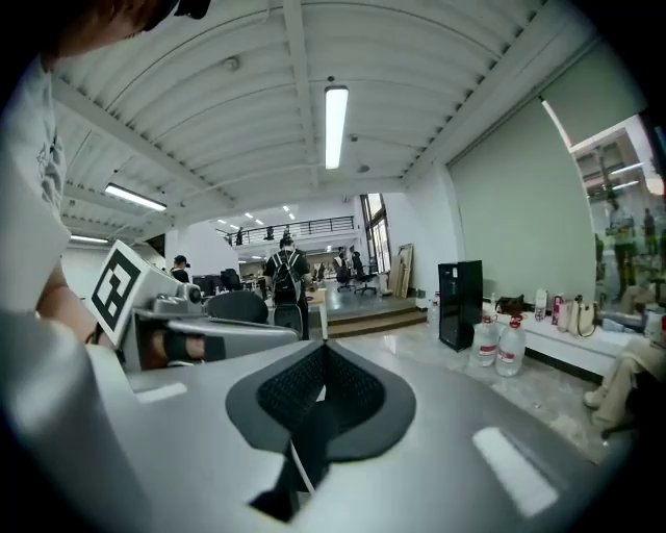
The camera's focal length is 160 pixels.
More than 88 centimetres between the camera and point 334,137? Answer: yes
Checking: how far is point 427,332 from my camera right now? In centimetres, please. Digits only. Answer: 210.0
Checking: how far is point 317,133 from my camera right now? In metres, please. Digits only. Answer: 1.673
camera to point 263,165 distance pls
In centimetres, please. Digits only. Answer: 214.2
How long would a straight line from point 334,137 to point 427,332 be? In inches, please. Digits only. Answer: 115.4
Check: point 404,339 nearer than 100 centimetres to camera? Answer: no
